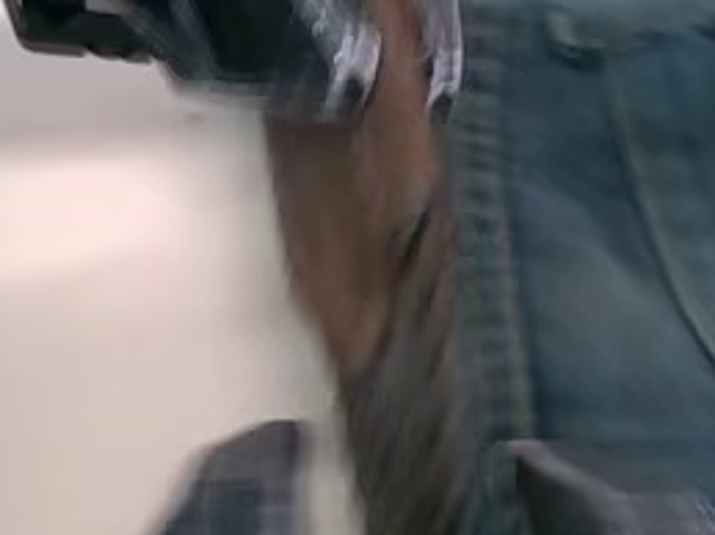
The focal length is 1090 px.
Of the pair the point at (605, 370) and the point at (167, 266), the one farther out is the point at (167, 266).
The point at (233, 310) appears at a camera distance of 244 millimetres.
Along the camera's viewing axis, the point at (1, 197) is 270 millimetres out.
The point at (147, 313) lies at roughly 245 millimetres from the camera.
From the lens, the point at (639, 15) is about 284 millimetres away.
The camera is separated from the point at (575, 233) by 243 millimetres.
